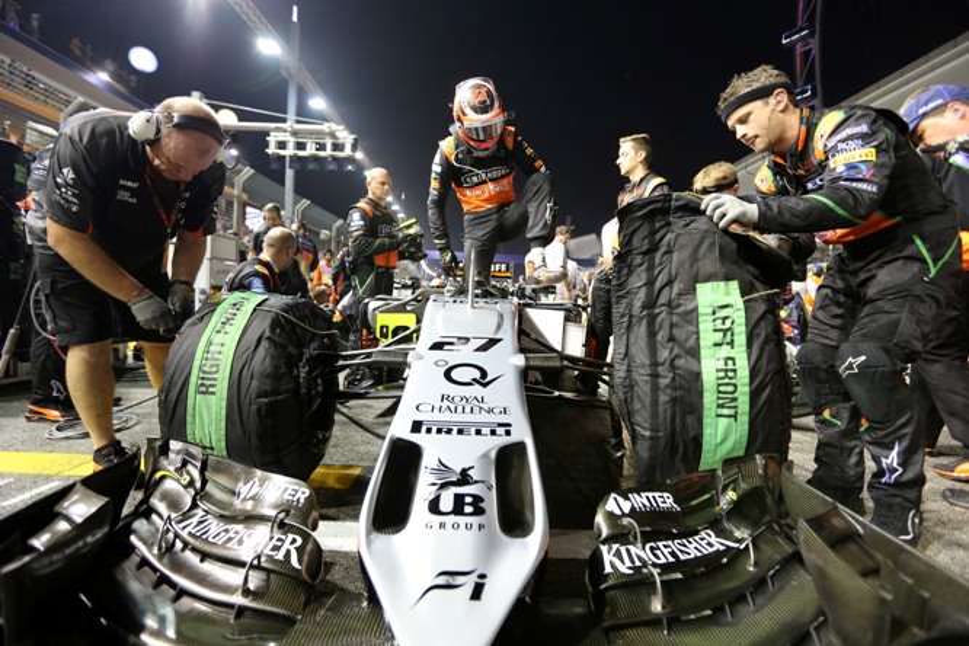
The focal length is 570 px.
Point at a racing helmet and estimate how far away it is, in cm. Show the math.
Location: (479, 112)
Edges: (473, 77), (485, 152)
Size in pixels = √((485 − 473)² + (152 − 77)²) = 76 px
Real size ≈ 27.4 cm
Depth = focal length × real size ÷ size in pixels = 570 × 27.4 ÷ 76 = 205.5 cm
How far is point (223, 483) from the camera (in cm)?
99.4
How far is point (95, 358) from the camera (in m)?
1.587
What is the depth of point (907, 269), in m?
1.267
